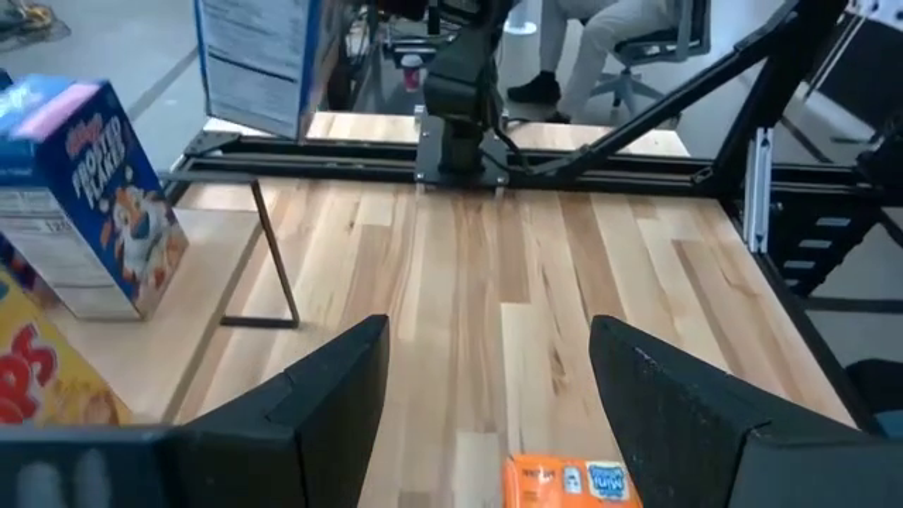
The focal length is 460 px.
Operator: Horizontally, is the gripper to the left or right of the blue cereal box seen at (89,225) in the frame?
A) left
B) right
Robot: B
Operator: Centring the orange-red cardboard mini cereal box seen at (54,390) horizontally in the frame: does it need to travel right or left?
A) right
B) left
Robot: A
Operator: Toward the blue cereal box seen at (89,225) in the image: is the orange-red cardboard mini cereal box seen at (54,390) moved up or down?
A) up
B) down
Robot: A
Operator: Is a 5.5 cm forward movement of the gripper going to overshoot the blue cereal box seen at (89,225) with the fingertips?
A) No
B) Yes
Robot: A
